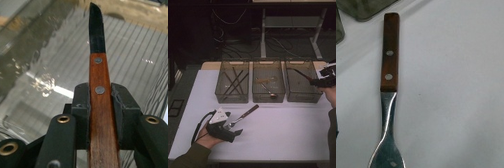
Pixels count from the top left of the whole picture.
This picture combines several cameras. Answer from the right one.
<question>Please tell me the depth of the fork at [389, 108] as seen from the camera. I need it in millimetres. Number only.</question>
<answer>155</answer>
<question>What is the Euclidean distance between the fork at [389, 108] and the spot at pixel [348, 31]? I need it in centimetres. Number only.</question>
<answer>10.4</answer>
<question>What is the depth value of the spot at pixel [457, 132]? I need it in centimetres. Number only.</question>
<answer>15.0</answer>
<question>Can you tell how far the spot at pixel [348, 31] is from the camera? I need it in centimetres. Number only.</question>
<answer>21.2</answer>
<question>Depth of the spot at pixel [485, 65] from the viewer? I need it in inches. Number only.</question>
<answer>7.5</answer>
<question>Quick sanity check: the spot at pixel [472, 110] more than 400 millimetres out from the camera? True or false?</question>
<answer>false</answer>
